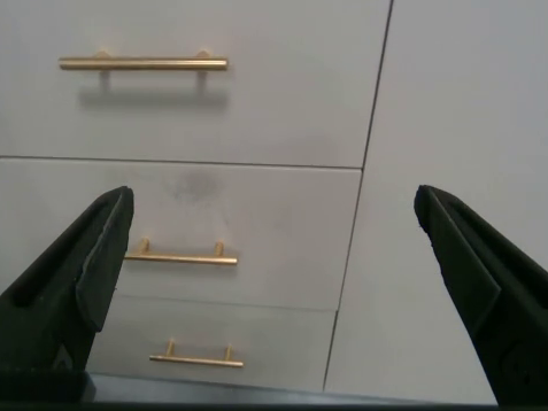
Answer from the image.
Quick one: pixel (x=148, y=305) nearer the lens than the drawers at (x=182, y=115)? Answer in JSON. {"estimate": false}
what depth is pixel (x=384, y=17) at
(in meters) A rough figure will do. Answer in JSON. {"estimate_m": 0.34}
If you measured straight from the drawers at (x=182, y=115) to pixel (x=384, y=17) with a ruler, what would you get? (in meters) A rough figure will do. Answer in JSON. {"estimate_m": 0.21}
